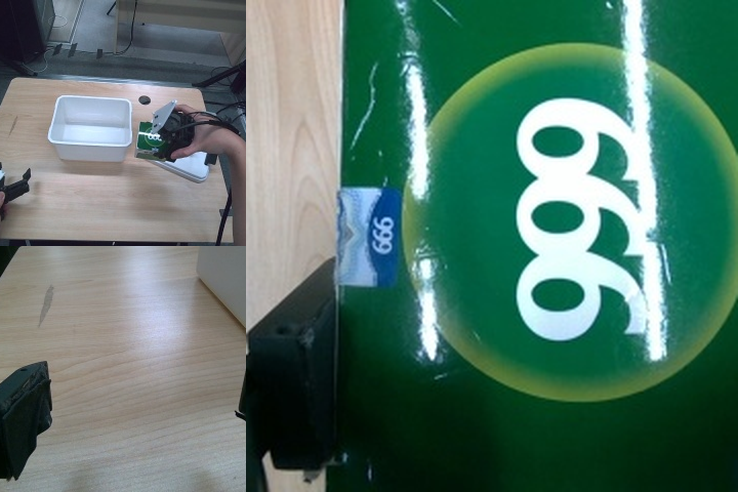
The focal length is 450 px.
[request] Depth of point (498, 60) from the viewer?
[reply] The range from the camera to point (498, 60) is 7.4 cm.
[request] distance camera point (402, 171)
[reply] The camera is separated from point (402, 171) by 7.5 cm.
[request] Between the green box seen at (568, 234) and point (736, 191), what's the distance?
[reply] The green box seen at (568, 234) and point (736, 191) sit about 3.0 cm from each other.
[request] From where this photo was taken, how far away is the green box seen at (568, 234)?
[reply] By my estimate, the green box seen at (568, 234) is 7.4 cm from the camera.
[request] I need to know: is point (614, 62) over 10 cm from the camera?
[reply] No.
